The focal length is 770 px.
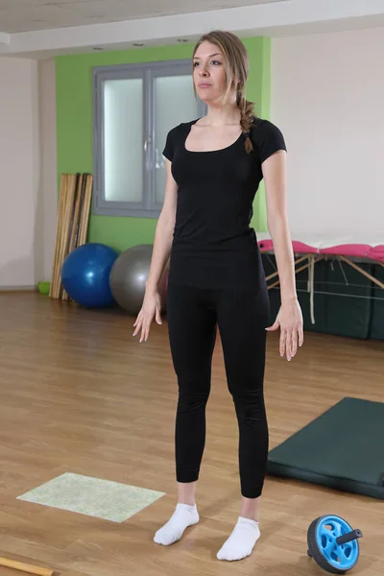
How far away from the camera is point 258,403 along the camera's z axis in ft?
7.19

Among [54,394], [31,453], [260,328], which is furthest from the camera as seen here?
[54,394]

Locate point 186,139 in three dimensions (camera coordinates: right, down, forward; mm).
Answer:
(-15, -413, 2146)

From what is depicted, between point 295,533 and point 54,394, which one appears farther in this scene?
point 54,394

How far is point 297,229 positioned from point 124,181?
1.74 m

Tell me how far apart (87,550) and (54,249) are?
17.9 ft

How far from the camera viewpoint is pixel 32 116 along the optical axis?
748 centimetres

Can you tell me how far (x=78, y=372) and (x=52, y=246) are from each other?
3.41 m

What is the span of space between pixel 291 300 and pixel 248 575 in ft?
2.56

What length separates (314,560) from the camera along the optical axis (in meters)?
2.19

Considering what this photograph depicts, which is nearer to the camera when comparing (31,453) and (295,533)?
(295,533)

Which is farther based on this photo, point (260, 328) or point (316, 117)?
point (316, 117)

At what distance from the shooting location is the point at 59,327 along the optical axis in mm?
5812

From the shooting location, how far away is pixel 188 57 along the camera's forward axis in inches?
253

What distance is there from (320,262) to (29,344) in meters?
2.13

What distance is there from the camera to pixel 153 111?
6719 millimetres

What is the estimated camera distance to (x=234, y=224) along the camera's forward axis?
208cm

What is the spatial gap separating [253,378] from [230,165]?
0.59 m

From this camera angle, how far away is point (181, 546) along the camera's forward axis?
2324 mm

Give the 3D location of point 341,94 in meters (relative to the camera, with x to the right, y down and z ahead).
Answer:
(1.16, -1.50, 5.97)

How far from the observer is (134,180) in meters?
6.99

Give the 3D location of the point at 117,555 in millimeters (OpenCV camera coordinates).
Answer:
(-220, 791, 2283)

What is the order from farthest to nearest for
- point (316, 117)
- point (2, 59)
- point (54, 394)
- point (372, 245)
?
point (2, 59)
point (316, 117)
point (372, 245)
point (54, 394)
